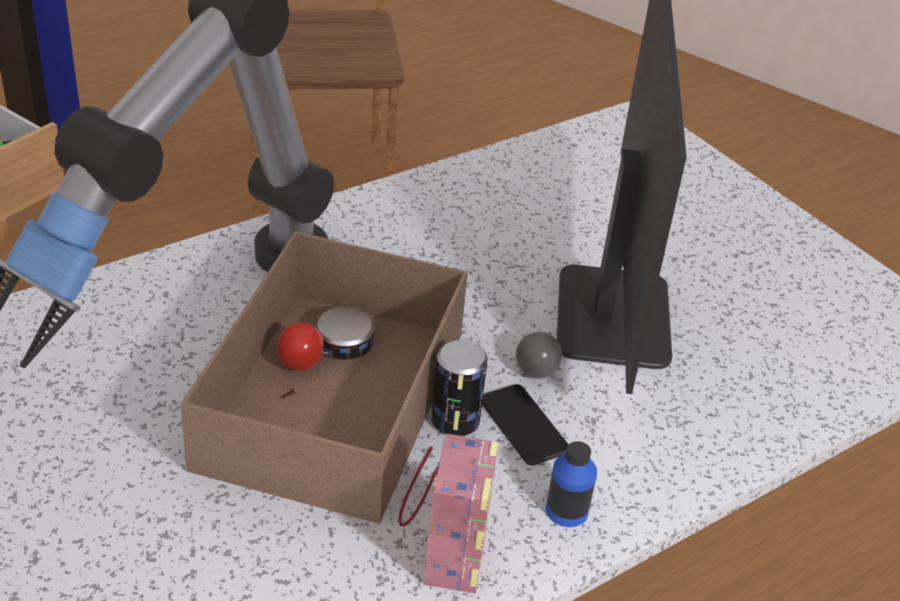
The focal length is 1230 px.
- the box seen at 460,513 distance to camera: 1.38 meters
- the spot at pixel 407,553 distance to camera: 1.50 meters
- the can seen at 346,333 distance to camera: 1.75 meters
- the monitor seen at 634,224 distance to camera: 1.71 meters
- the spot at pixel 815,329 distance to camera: 1.89 meters
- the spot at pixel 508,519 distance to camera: 1.55 meters
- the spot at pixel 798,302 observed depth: 1.94 meters
